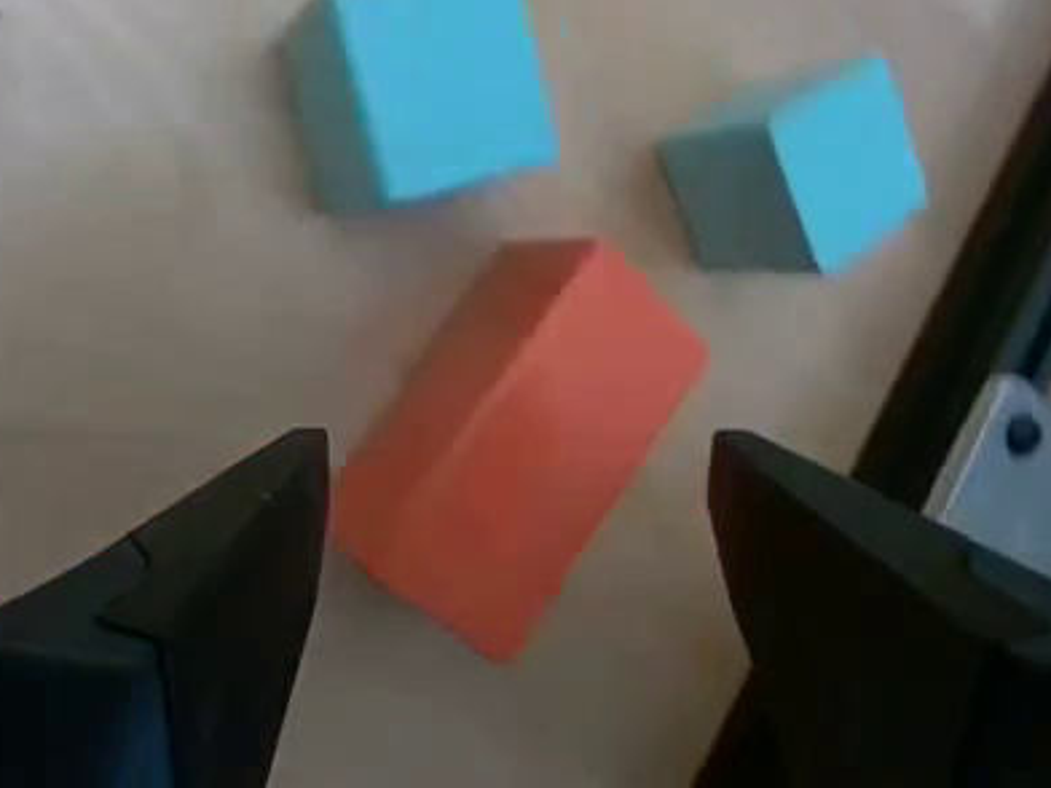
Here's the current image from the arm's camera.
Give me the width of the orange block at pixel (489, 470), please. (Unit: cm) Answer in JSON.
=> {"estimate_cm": 3.8}
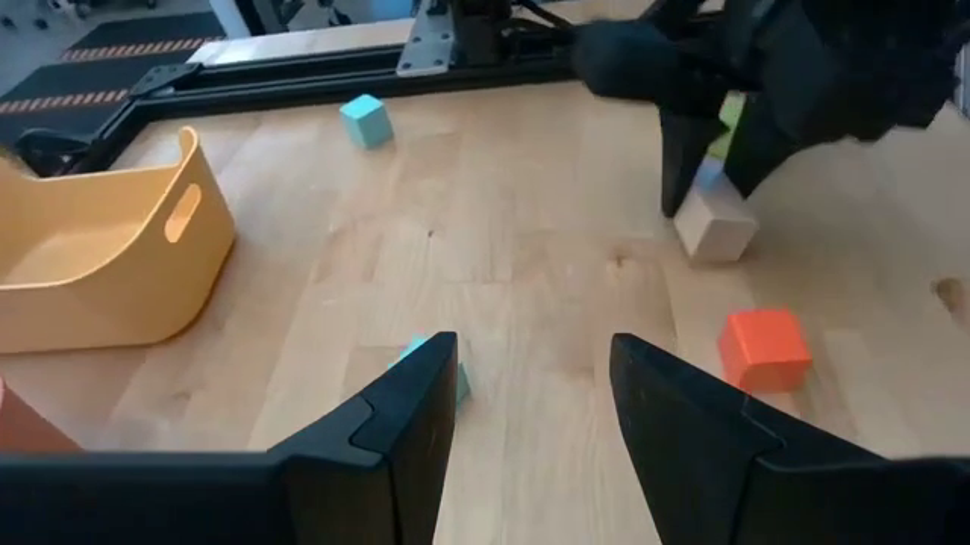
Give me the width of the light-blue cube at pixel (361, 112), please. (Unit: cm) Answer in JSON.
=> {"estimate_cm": 3.6}
